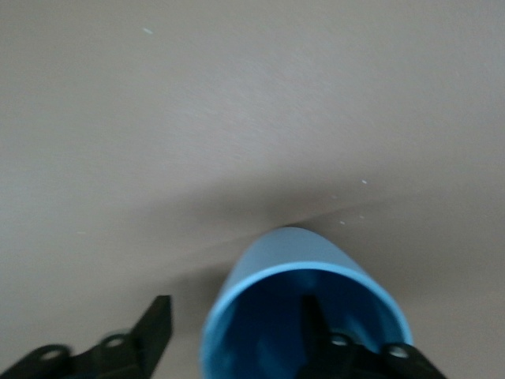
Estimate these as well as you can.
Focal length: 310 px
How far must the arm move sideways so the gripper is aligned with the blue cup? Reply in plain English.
The sideways correction needed to align the end effector with the blue cup is 0.8 centimetres to the right.
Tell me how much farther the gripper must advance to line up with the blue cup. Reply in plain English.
Along the tool axis, the blue cup sits beyond the tool tip by 1.0 centimetres.
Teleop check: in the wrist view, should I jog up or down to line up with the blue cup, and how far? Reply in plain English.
In end-effector coordinates, the vertical delta from the gripper's pointing axis to the blue cup is 2.4 centimetres down.
